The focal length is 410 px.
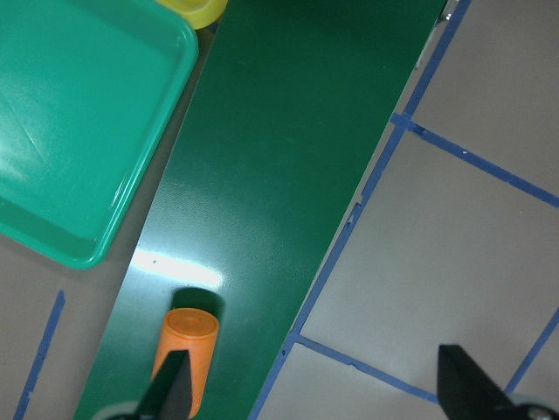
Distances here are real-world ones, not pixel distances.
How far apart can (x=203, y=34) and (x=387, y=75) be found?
0.17 metres

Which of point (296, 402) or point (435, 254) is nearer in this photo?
point (435, 254)

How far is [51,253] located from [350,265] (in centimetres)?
29.3

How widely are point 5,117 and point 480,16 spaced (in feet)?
1.48

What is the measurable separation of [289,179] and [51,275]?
27.3 cm

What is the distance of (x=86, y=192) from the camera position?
396 mm

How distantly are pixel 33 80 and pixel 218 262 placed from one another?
24.2cm

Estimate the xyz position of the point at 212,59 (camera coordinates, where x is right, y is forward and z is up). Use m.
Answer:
(-0.053, 0.311, 0.115)

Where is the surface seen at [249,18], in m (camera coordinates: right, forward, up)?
(-0.024, 0.305, 0.144)

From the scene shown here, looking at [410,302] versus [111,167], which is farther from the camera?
[410,302]

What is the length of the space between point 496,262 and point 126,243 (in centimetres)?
38.1

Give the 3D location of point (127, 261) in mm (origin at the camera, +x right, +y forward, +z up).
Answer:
(-157, 415, -52)

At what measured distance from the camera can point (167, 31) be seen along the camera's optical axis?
35.0 centimetres

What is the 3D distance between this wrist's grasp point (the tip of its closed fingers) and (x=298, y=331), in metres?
0.28

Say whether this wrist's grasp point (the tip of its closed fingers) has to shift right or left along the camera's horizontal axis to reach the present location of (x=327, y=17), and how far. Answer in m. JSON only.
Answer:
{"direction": "right", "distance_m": 0.023}

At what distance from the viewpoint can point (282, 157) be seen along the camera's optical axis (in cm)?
32.6

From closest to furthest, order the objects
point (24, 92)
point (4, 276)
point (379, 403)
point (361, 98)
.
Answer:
point (361, 98)
point (24, 92)
point (4, 276)
point (379, 403)

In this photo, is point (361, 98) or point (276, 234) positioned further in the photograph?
point (276, 234)

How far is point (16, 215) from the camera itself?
391 millimetres

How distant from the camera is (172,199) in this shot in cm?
33.3

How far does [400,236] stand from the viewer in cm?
41.4

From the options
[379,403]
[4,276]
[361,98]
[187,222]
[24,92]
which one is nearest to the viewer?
[361,98]

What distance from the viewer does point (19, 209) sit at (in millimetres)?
397

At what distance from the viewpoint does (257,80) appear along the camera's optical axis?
0.31 meters

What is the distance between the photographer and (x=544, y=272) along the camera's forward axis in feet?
1.39

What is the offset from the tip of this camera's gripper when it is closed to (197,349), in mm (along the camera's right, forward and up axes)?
(-79, 165, -54)

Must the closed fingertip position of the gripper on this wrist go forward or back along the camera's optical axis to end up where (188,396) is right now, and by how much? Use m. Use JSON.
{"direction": "back", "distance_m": 0.019}
